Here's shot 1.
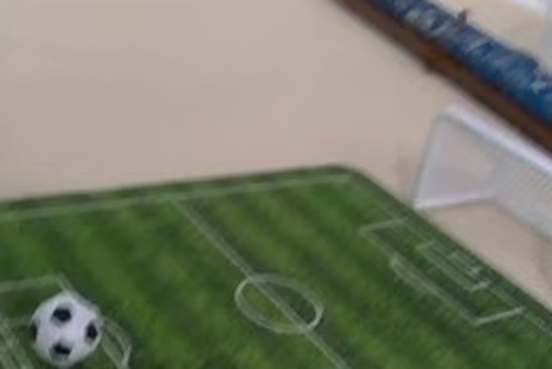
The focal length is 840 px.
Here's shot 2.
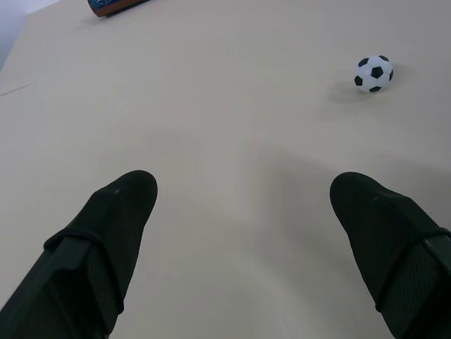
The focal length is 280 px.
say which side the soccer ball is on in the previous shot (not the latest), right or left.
Left.
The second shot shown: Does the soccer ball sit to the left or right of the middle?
Right.
